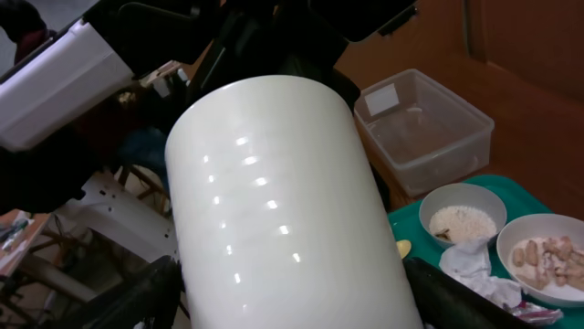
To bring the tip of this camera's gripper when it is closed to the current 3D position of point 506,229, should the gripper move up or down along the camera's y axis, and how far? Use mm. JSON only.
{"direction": "down", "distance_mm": 59}

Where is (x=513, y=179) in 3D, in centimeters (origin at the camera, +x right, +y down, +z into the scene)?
(39.4, 3.0, 51.6)

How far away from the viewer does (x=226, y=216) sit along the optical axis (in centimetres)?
7.8

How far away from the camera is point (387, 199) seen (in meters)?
0.590

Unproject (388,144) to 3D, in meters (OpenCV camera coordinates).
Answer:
(0.241, -0.044, 0.722)

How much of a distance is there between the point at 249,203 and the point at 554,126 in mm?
715

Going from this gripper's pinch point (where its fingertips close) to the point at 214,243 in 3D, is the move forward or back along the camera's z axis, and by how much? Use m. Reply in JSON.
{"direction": "back", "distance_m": 0.017}

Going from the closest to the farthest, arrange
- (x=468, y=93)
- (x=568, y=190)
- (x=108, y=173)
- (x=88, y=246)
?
(x=108, y=173) < (x=568, y=190) < (x=468, y=93) < (x=88, y=246)

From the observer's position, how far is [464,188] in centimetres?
49.4

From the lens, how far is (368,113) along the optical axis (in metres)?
0.796

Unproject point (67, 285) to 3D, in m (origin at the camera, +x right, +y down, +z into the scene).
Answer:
(-1.174, 0.647, 1.545)

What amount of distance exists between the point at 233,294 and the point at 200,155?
3.9cm

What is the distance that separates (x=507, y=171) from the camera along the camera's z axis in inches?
20.96

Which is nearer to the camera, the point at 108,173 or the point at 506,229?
the point at 108,173

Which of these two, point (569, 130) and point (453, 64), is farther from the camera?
point (453, 64)

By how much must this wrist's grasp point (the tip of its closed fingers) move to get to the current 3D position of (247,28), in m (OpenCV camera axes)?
(-0.021, -0.101, 0.052)

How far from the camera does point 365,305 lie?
0.219 ft

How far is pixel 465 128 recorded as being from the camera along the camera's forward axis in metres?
0.594

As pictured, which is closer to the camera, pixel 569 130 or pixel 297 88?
pixel 297 88

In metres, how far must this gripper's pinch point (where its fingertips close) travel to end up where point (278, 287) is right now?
0.029

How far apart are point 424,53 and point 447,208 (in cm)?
63.4

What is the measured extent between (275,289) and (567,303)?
453 millimetres

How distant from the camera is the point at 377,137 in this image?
2.502 feet

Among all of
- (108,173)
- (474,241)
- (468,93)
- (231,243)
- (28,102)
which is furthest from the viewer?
(468,93)

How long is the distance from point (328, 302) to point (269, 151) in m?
0.039

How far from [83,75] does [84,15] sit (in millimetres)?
51

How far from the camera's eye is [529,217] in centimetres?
41.1
